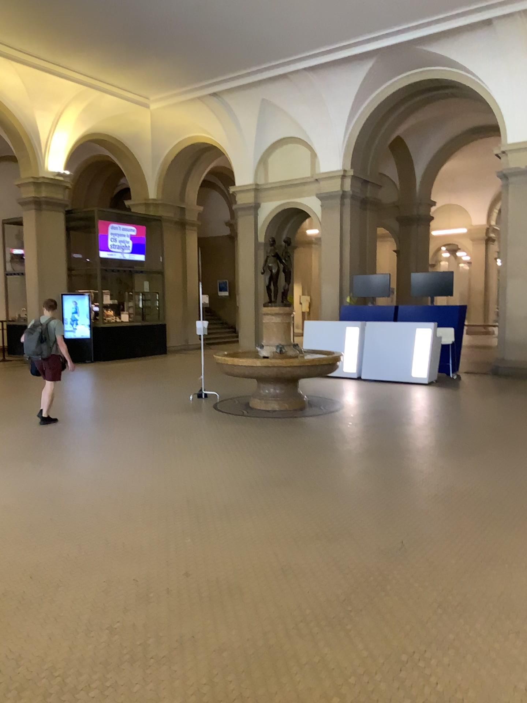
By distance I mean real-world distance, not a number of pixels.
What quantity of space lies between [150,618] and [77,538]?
3.81ft

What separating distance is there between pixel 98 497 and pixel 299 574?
1942 mm

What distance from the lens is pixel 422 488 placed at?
15.4 feet

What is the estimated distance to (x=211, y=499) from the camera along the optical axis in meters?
4.54

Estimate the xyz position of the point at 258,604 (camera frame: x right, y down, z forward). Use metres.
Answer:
(-0.02, 1.35, 3.03)

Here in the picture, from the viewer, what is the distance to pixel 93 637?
2.74 m

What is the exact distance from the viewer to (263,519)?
4.17 m

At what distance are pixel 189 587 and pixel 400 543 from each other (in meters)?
1.40

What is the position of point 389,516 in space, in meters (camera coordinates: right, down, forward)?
(0.92, 1.24, 4.19)

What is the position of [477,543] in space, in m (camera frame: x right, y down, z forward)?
(1.37, 1.27, 3.71)

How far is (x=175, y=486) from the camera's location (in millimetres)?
4836

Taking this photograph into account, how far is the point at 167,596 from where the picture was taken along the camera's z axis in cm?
312

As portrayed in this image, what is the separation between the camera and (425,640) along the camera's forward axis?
106 inches

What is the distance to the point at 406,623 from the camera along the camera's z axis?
284 cm

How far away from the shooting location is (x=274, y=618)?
114 inches
